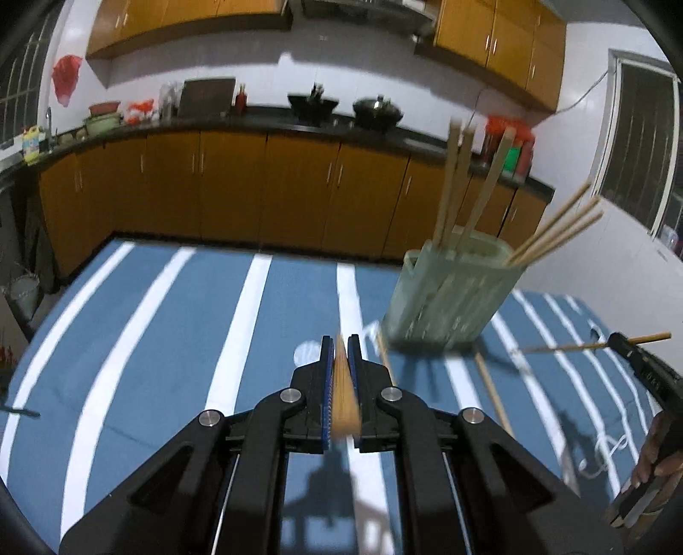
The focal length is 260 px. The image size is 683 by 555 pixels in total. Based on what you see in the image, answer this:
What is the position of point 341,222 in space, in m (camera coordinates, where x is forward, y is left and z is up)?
(1.518, -0.004, 0.317)

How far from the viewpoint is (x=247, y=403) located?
0.218 metres

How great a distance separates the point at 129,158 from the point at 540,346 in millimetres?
2006

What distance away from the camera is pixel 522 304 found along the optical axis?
0.469m

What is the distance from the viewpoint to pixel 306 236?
1.557 metres

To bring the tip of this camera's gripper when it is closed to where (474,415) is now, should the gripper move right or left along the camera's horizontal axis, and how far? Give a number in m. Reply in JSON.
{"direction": "right", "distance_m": 0.041}

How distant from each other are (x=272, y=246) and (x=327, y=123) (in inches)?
32.59

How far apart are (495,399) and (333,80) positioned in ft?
6.442

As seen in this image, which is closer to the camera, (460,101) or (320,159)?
(320,159)

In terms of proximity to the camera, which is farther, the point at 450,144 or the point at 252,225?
the point at 252,225

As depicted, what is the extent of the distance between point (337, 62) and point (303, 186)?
40.03 inches

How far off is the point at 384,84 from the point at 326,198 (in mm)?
1024

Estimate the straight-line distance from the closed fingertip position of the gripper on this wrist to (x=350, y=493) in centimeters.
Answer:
15.1

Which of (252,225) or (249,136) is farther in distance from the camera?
(252,225)

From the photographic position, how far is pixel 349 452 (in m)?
0.198

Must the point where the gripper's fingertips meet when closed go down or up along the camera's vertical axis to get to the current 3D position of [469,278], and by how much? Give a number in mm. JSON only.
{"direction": "up", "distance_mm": 33}

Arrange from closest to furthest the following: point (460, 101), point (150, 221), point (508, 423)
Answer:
point (508, 423)
point (150, 221)
point (460, 101)

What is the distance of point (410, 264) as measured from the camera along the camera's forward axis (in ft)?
0.899

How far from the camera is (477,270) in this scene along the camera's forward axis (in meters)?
0.238

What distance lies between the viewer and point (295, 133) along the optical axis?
1196 mm

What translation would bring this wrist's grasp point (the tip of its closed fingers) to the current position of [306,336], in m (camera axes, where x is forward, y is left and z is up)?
(0.175, 0.040, -0.035)

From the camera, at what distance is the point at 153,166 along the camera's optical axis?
3.842 ft

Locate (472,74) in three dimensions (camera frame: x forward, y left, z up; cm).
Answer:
(135.8, -99.4, 152.8)

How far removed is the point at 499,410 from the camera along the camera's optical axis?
0.807ft

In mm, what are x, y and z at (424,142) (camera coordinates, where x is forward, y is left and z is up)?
(1757, -638, 1025)

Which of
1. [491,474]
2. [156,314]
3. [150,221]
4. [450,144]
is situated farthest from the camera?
[150,221]

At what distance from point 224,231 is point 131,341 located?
4.540 feet
